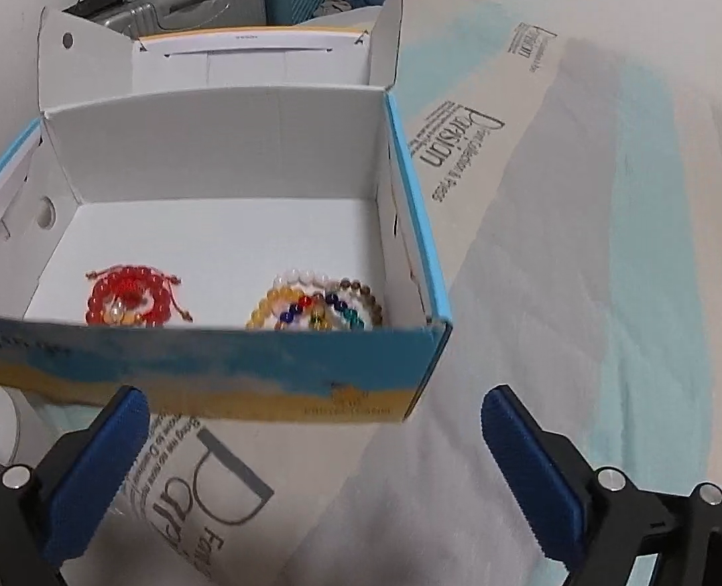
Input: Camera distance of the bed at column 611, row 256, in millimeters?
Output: Relative to the camera, the bed at column 611, row 256 sits at a depth of 386 mm.
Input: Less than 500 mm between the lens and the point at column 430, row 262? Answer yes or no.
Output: Yes
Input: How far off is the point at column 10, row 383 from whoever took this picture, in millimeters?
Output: Along the camera's viewing axis, the point at column 10, row 383 is 227 mm out.
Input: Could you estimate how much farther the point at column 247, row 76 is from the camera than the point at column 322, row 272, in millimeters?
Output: From the camera, the point at column 247, row 76 is more distant than the point at column 322, row 272 by 155 mm.
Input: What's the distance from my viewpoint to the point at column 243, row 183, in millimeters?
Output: The estimated depth of the point at column 243, row 183 from the camera is 373 mm.
